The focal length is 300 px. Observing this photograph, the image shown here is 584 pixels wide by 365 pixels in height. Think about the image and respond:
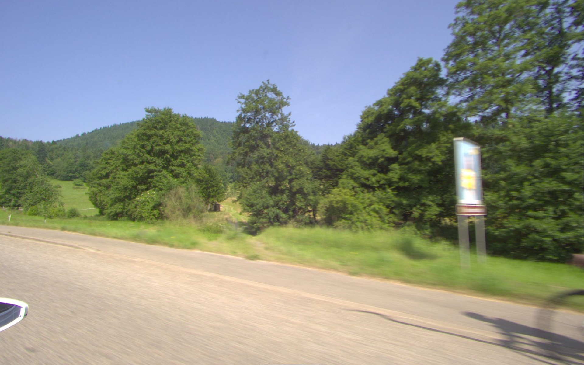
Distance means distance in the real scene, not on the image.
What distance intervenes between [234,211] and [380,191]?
192ft

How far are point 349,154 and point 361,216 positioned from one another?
809cm

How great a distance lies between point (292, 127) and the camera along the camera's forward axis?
37.3 meters

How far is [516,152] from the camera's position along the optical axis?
20.3 meters

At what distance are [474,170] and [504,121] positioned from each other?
19.7 metres

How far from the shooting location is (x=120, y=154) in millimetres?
54359

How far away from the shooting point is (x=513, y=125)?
2056 cm

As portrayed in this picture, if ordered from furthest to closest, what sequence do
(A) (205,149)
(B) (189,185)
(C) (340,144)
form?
(A) (205,149)
(B) (189,185)
(C) (340,144)

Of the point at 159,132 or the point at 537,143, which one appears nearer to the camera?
the point at 537,143

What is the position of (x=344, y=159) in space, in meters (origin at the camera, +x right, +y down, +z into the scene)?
(5.51, -2.91, 31.86)

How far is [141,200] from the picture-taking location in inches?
1865

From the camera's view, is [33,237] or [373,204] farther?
[373,204]

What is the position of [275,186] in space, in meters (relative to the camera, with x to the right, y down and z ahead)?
(-1.85, -0.14, 33.21)

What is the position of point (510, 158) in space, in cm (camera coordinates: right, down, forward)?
(1529, -199, 2094)

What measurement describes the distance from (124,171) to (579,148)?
196 feet

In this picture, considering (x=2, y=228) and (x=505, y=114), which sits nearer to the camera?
(x=2, y=228)

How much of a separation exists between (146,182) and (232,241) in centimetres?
4772

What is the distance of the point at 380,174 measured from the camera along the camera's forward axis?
26856 mm

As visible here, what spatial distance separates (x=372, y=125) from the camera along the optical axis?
33.1 m

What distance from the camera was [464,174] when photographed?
5807 mm

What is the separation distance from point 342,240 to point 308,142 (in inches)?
1082

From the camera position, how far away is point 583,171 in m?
17.6

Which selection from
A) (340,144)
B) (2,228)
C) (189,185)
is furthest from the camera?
(189,185)
